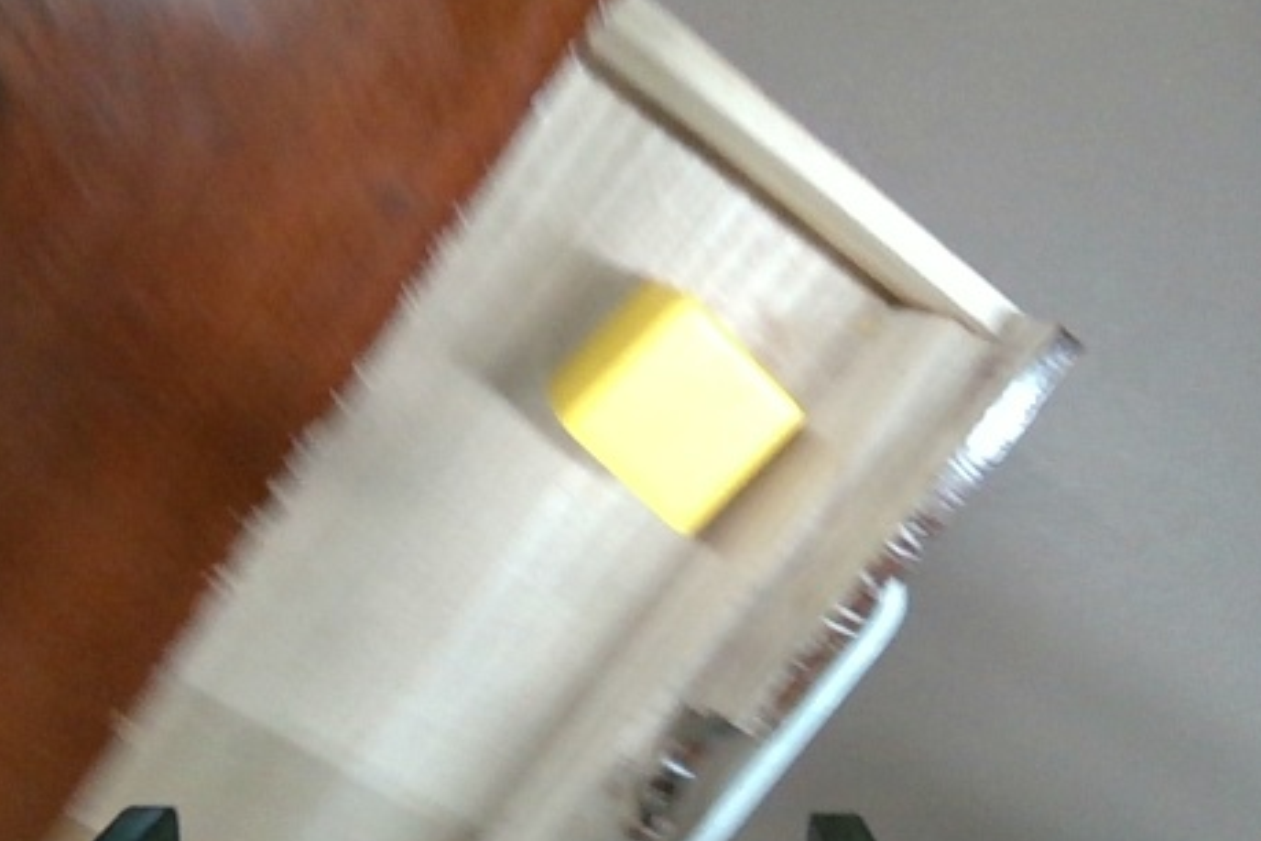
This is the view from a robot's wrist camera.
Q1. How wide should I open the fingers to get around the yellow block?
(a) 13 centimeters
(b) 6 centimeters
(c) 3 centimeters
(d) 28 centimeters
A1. b

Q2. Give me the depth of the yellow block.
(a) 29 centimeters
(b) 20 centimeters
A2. a

